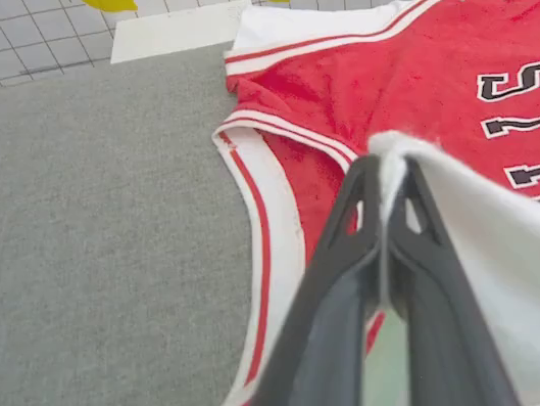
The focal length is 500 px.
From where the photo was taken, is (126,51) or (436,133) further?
(126,51)

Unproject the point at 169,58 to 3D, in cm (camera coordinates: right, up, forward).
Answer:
(-7.2, 10.5, 36.6)

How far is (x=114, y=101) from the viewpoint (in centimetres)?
33.1

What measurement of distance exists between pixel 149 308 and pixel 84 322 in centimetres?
2.7

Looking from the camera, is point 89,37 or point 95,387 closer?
point 95,387

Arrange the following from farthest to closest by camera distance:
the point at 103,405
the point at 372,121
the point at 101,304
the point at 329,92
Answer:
the point at 329,92, the point at 372,121, the point at 101,304, the point at 103,405

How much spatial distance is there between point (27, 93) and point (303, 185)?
0.227 metres

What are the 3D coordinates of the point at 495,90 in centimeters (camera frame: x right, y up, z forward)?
(12.6, 6.3, 25.9)

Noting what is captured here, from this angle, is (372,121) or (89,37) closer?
(372,121)

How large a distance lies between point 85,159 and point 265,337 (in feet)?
0.516

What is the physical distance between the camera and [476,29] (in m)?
0.300

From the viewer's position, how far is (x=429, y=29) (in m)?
0.303

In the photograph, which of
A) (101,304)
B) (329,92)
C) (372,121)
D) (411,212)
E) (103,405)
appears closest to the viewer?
(411,212)

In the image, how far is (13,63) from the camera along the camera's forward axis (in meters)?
0.877

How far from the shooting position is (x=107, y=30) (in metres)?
0.849

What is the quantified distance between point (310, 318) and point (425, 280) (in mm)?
17

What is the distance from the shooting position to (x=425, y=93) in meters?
0.261

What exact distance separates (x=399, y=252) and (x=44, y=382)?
17.9cm

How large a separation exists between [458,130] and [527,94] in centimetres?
4.8

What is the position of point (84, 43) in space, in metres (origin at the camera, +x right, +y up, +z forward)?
(-0.306, 0.267, 0.863)

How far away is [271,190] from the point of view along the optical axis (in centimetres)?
24.5

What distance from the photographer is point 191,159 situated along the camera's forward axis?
0.274 metres

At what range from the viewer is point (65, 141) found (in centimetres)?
31.0
